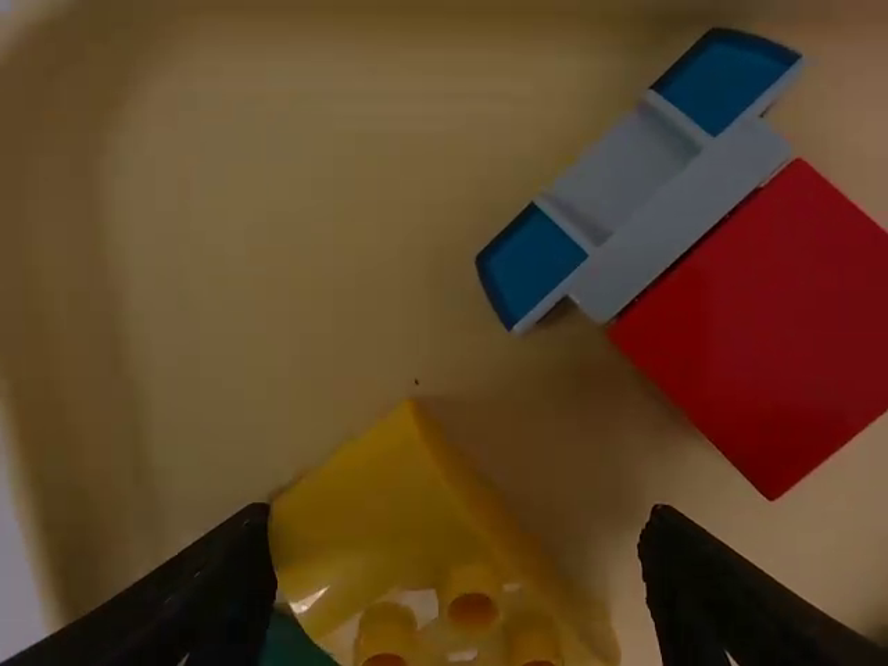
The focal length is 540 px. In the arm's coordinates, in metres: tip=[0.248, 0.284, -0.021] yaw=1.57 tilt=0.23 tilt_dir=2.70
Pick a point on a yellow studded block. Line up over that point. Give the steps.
Yellow studded block: pixel (401, 534)
Spot straight below the gripper: (458, 534)
Gap right in the image: about -0.009 m
Gap up in the image: about 0.008 m
Image right, in the arm's axes = (cos(yaw), sin(yaw)) = (cos(1.57), sin(1.57)) = (0.001, 1.000)
Image up, in the arm's axes = (-sin(yaw), cos(yaw)) = (-1.000, 0.001)
Move = gap right * image right + gap up * image up = -0.009 * (0.001, 1.000) + 0.008 * (-1.000, 0.001) = (-0.008, -0.009) m
New position = tip + move = (0.248, 0.284) + (-0.008, -0.009) = (0.240, 0.275) m
Length of the move = sqrt((-0.008)^2 + (-0.009)^2) = 0.012 m
Lined up before the move (within 0.02 m)? 0.012 < 0.02, so yes
